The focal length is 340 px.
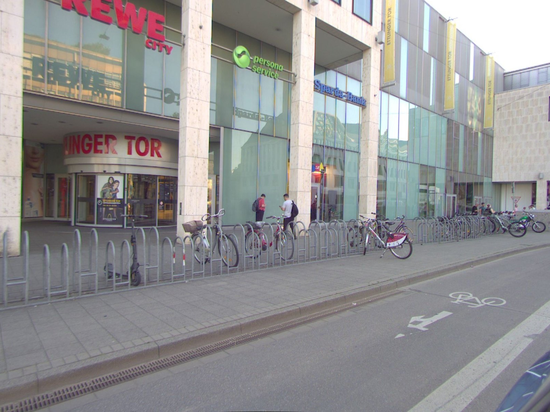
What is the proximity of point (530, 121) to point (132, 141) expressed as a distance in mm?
40980

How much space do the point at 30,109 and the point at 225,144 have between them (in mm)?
7428

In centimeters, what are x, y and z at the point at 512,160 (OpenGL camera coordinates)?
(2624, 484, -3864)

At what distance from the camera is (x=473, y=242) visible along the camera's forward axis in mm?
13061

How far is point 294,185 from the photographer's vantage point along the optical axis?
14268 millimetres

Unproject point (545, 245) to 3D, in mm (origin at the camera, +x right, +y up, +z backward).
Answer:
(10168, -1418, -13217)

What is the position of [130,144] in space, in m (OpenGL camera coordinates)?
(-6.42, 2.63, -14.84)

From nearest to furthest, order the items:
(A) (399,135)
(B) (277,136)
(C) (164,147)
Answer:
1. (C) (164,147)
2. (B) (277,136)
3. (A) (399,135)

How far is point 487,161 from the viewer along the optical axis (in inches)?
1496

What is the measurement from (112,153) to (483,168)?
4095 cm

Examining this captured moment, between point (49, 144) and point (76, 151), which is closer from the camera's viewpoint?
point (76, 151)

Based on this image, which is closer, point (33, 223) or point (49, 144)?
point (33, 223)

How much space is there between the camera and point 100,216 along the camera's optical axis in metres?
15.1

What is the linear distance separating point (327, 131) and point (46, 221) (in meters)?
15.9

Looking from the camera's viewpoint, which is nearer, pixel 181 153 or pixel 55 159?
pixel 181 153

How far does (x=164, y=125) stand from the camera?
14.0 meters

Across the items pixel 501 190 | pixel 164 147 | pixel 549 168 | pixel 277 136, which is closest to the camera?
pixel 164 147

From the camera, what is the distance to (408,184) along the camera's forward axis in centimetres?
2691

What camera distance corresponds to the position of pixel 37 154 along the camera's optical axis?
18155 mm

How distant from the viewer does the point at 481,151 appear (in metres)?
36.9

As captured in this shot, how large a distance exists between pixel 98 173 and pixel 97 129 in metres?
1.87

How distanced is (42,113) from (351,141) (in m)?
16.6

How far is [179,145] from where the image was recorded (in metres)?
11.0
